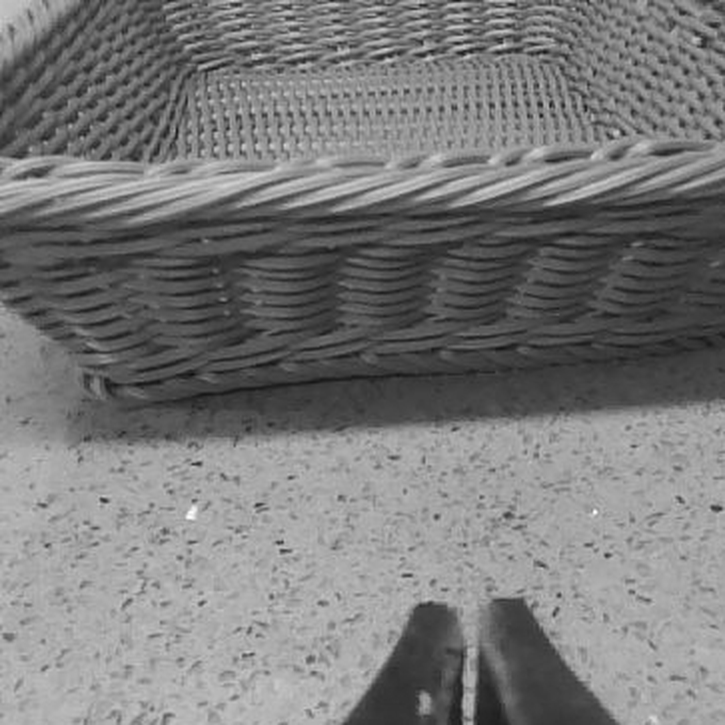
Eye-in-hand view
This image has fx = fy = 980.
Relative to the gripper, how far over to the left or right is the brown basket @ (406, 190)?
1.0 cm left
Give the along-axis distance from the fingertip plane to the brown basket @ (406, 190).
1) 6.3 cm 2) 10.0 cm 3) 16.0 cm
2
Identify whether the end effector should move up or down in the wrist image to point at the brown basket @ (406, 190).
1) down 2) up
2
